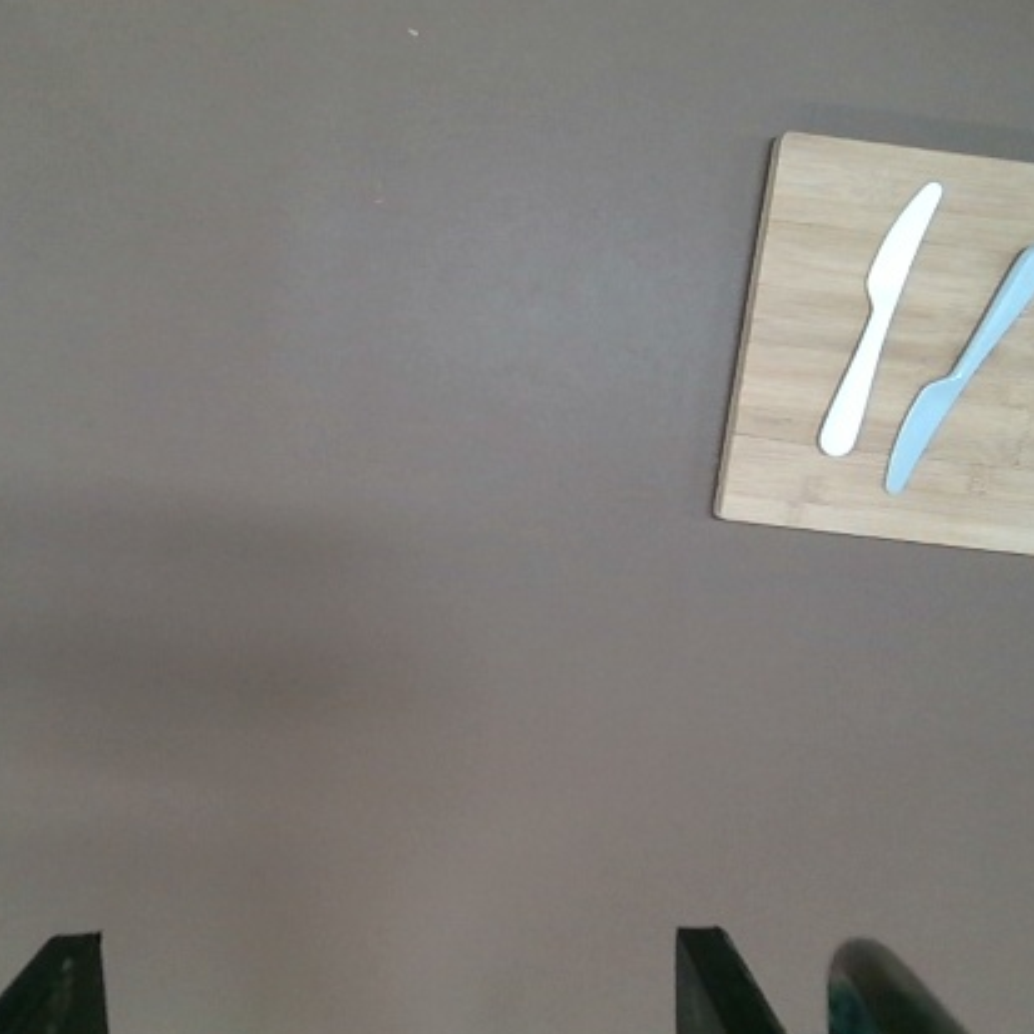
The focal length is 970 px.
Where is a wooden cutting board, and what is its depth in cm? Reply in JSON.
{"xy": [1012, 476], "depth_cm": 63.6}
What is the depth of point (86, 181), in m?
0.59
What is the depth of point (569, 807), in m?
0.68
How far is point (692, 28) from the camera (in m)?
0.58
